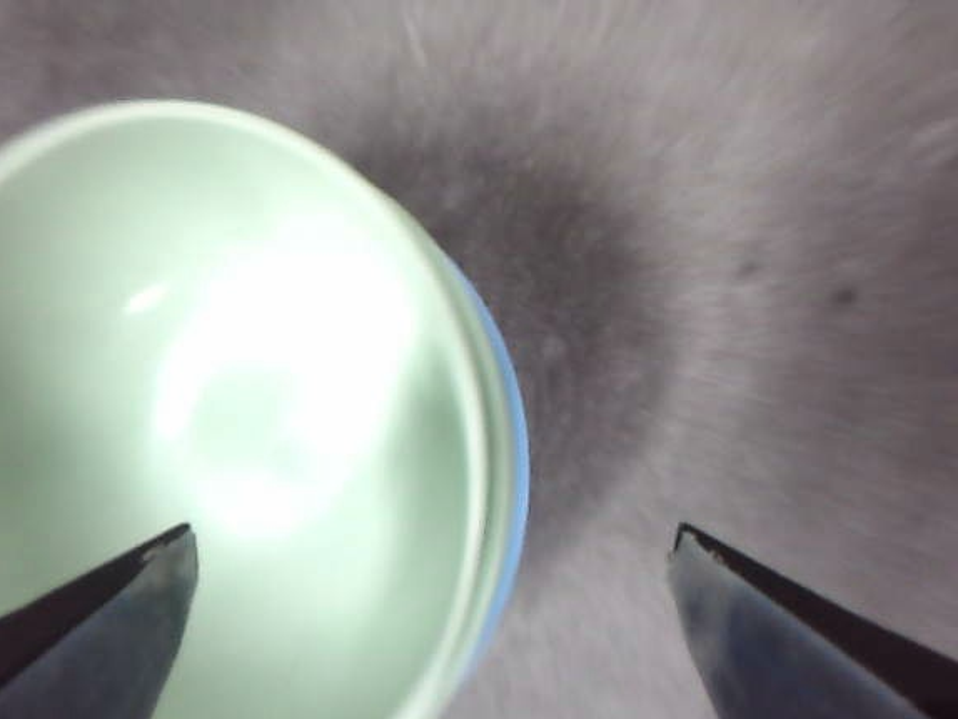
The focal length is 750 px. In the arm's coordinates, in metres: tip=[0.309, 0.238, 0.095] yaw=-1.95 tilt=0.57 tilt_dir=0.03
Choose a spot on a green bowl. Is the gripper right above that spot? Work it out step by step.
Green bowl: pixel (169, 317)
Going straight down, the gripper lands at: (470, 537)
Offset right in the picture ≈ -0.085 m
Offset up in the picture ≈ 0.057 m
Picture right, in the arm's axes = (cos(yaw), sin(yaw)) = (cos(-1.95), sin(-1.95)) = (-0.370, -0.929)
Picture up, in the arm's axes = (-sin(yaw), cos(yaw)) = (0.929, -0.370)
Move = offset right × picture right + offset up × picture up = -0.085 × (-0.370, -0.929) + 0.057 × (0.929, -0.370) = (0.084, 0.058) m
Target = tip + move = (0.309, 0.238) + (0.084, 0.058) = (0.393, 0.296) m
Distance to move = √(0.084² + 0.058²) = 0.102 m
Lined up (within 0.02 m)? 0.102 ≥ 0.02, so no
